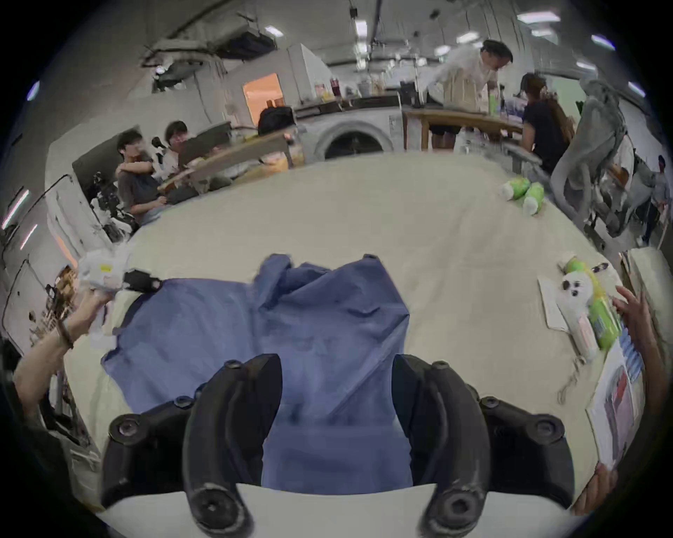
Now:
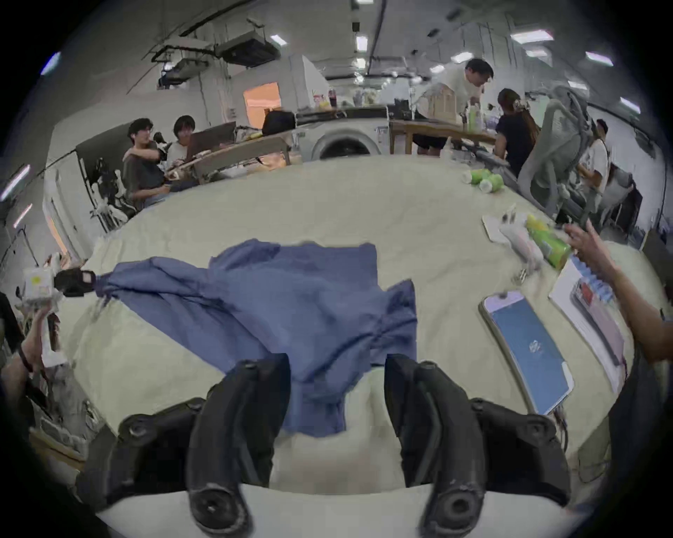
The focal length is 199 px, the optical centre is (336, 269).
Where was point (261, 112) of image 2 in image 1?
[261, 106]
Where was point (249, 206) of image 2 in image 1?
[230, 258]
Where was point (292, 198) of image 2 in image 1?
[282, 247]
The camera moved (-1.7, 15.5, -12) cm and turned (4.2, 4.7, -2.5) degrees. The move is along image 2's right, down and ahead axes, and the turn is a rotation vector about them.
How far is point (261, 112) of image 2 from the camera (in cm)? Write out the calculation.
In image 1: (261, 106)
Lens distortion: too large to triangulate
Estimated depth ≈ 453.6 cm
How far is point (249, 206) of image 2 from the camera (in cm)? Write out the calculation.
In image 1: (230, 258)
Lens distortion: too large to triangulate
Estimated depth ≈ 46.1 cm
